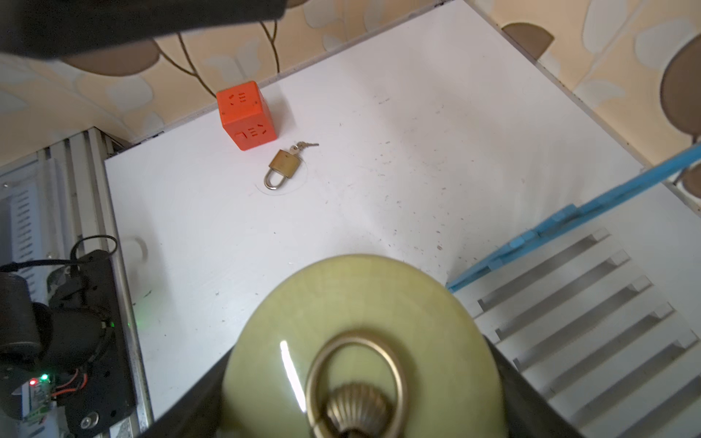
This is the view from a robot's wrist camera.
**Question:** Need depth of the spot at [575, 16] from the camera. Use mm. Leave out the unit.
**Answer:** 341

**Question:** I need to know which is nearer the camera, the spot at [85, 260] or the yellow-green canister at [359, 296].
**Answer:** yellow-green canister at [359, 296]

**Question:** How far is the spot at [286, 251] from where the picture was taken, in mm? Leave out the unit.
**Answer:** 329

**Question:** Taking depth into account, what's the distance between the spot at [168, 175] and the yellow-green canister at [359, 296], in mm? Leave out the unit.
**Answer:** 428

**Question:** How far does the camera sit from the spot at [232, 268], in mm? Leave out the unit.
**Answer:** 324

**Question:** From where this photo was taken, how far away is the spot at [168, 175], in mm? Leave out the unit.
**Answer:** 374

**Question:** Looking at this photo, what's the depth of the spot at [250, 264], in mm? Leave out the unit.
**Answer:** 325

**Question:** Any idea how far the spot at [232, 268] is from the spot at [575, 16], in mm? Leave out the unit.
**Answer:** 570

